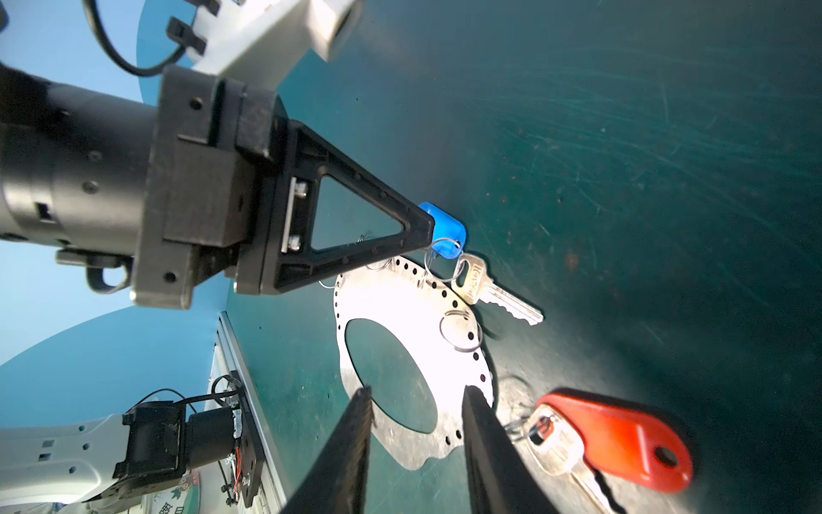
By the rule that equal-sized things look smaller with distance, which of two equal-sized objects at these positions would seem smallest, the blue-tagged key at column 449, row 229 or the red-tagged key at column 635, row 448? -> the blue-tagged key
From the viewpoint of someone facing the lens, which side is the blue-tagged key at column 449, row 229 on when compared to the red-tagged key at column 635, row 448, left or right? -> right
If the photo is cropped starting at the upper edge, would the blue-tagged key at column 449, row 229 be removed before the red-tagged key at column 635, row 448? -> yes
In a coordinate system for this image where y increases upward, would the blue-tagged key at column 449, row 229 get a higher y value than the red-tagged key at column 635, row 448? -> yes
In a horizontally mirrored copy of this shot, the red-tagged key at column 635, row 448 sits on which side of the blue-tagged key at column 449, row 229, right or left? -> left
